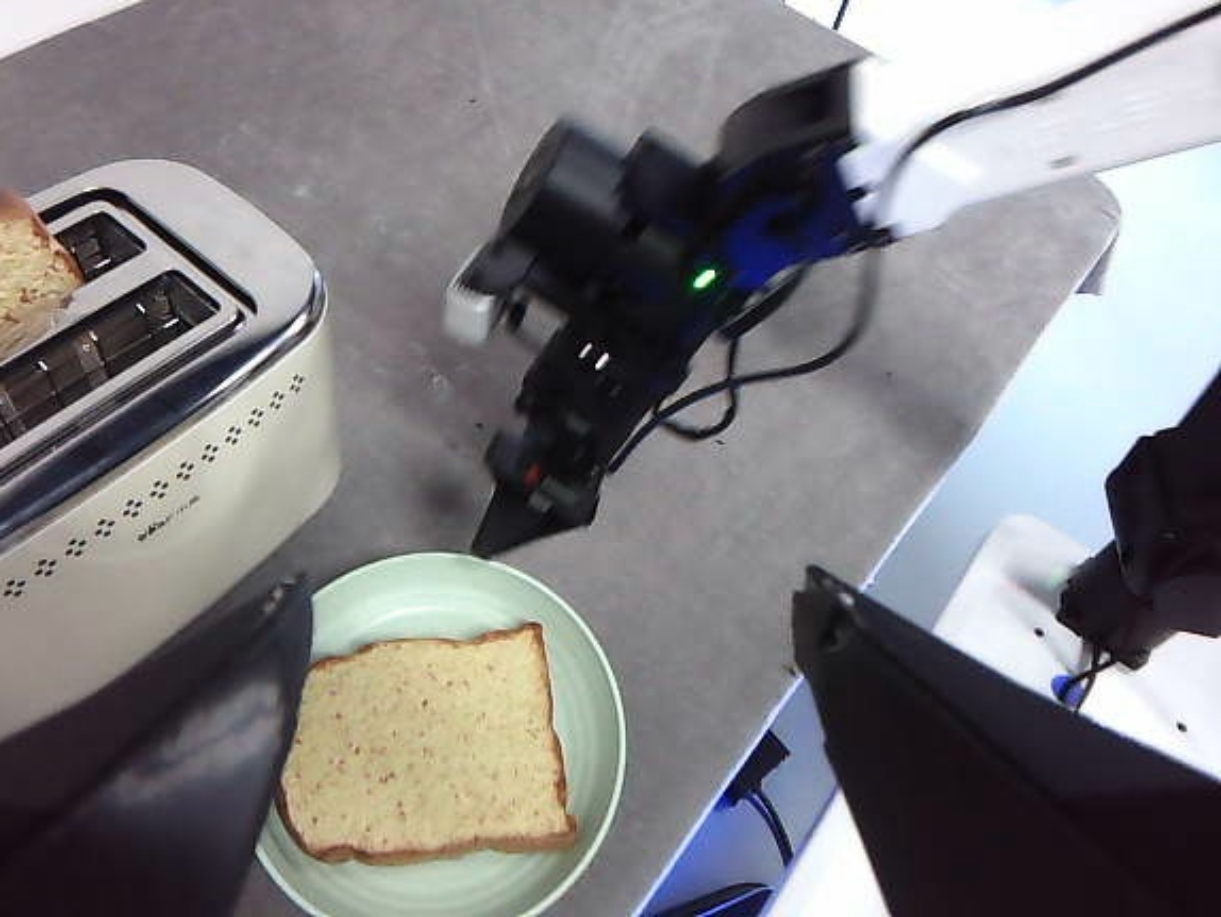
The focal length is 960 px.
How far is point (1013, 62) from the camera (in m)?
0.328
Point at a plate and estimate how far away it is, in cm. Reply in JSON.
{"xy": [435, 592], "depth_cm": 55.5}
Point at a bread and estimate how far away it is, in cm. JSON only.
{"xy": [424, 756], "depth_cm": 49.3}
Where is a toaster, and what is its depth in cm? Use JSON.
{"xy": [64, 507], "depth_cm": 37.9}
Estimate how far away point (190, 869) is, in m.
0.096
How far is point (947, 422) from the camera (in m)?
0.696
